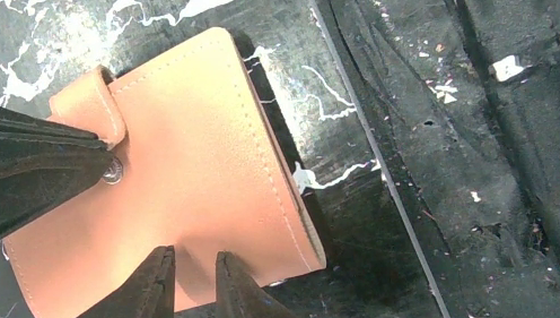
Operator: I need the actual distance from the spot at pixel (467, 93) to the spot at pixel (107, 284), not the on-screen one. I need it in m. Tell me briefly.
Robot: About 0.127 meters apart.
Operator: Along the viewing direction, how far away is the spot at pixel (318, 164)? I need it in m. Answer in a sentence.
Robot: That's 0.153 meters.
Operator: From this vantage point, how far off is the spot at pixel (434, 224)? I need it in m. Answer in a sentence.
Robot: I'd say 0.160 meters.
Operator: Measure the straight-line distance from the spot at pixel (478, 40) to the spot at pixel (318, 164). I need it in m. Answer in a sentence.
Robot: That's roughly 0.054 meters.
Operator: Quick one: depth of the spot at pixel (467, 93)? I need it in m. Answer in a sentence.
Robot: The spot at pixel (467, 93) sits about 0.152 meters away.
Operator: Estimate the true distance between the spot at pixel (551, 212) and the spot at pixel (434, 224). I need it in m. Tell me briefly.
Robot: Around 0.031 meters.
